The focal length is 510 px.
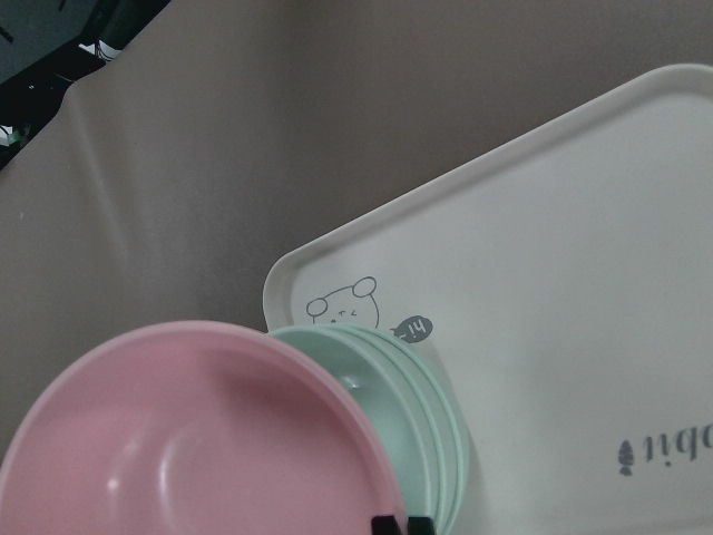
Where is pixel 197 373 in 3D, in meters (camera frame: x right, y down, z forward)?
(-0.065, 0.044, 0.209)

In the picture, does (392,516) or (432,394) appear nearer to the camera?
(392,516)

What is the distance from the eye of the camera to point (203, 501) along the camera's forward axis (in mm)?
212

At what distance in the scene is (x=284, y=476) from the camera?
0.206 meters

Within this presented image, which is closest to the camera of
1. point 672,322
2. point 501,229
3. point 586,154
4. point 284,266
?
point 672,322

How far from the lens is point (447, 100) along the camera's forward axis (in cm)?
32.2

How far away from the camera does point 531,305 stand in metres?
0.286

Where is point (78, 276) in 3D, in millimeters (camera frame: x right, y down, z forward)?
(-285, 11, 525)

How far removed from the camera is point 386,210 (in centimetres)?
33.3

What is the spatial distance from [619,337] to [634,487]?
7.4 cm

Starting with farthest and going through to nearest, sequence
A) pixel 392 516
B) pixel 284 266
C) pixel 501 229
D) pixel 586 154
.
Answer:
pixel 284 266
pixel 501 229
pixel 586 154
pixel 392 516

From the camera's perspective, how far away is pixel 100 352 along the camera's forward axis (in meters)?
0.198

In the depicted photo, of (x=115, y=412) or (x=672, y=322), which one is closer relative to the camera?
(x=115, y=412)

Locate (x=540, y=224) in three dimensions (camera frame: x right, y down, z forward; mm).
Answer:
(102, -23, 286)

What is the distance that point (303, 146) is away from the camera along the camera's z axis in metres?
0.381

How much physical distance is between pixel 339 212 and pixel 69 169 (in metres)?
0.352

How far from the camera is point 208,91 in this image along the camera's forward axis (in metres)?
0.438

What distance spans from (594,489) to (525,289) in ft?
0.356

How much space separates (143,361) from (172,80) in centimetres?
34.3

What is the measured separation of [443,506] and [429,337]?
0.316 feet

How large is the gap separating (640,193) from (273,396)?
0.206 metres

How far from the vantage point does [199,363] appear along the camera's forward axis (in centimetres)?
20.6

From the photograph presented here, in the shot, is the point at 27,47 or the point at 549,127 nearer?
the point at 549,127
